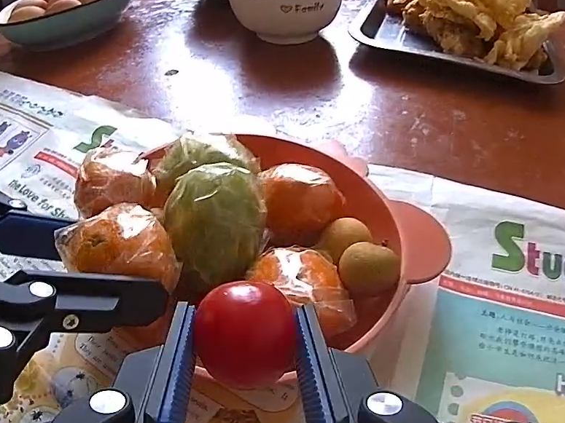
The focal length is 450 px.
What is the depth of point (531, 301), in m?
0.182
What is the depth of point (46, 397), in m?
0.170
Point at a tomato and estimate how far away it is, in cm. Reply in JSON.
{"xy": [245, 333], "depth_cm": 10.9}
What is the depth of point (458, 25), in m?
0.357
